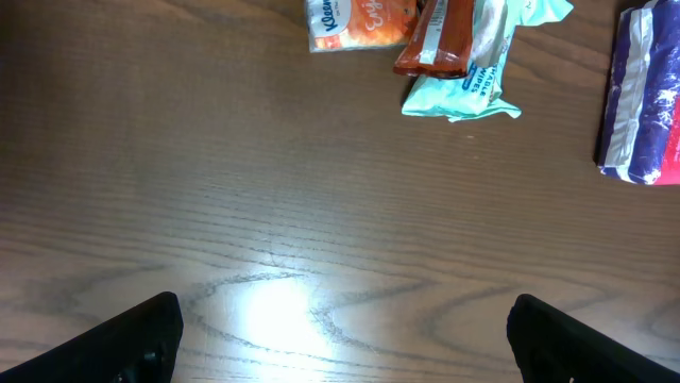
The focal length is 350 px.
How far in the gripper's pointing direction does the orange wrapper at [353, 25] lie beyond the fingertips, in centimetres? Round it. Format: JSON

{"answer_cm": 18}

